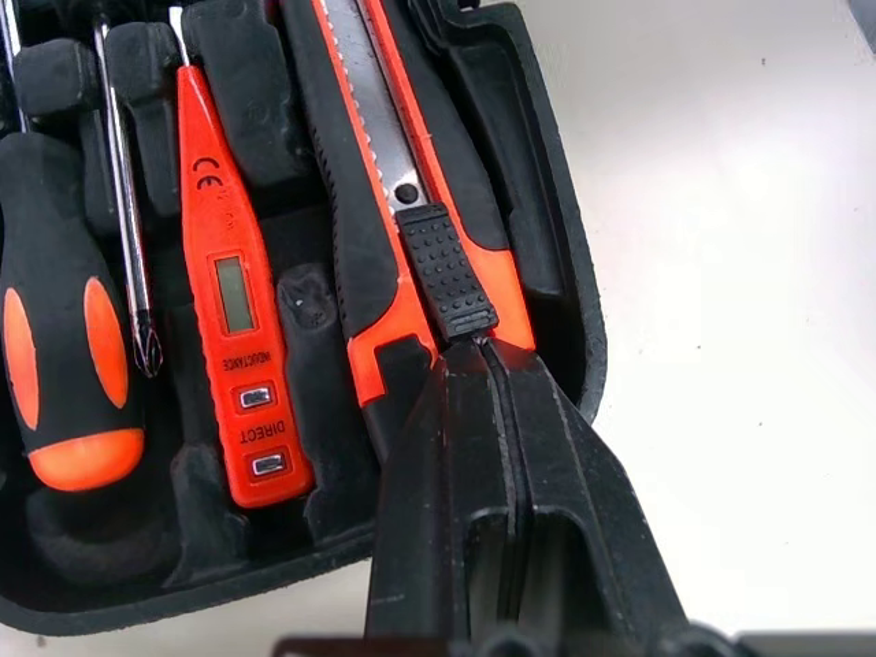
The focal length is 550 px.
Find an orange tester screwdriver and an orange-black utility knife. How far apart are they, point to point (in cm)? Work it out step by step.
Orange tester screwdriver: pixel (232, 301), depth ~ 11.5 cm
Orange-black utility knife: pixel (378, 164), depth ~ 11.6 cm
Offset in the image plane ~ 4.3 cm
Depth offset = 11.6 - 11.5 = 0.1 cm
Straight-line distance = sqrt(offset in the image plane**2 + depth offset**2) = sqrt(4.3**2 + 0.1**2) = 4.3 cm
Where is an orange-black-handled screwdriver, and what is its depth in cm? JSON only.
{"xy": [60, 344], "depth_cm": 11.2}
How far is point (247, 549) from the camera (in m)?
0.104
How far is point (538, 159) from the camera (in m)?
0.118
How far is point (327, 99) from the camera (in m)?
0.120
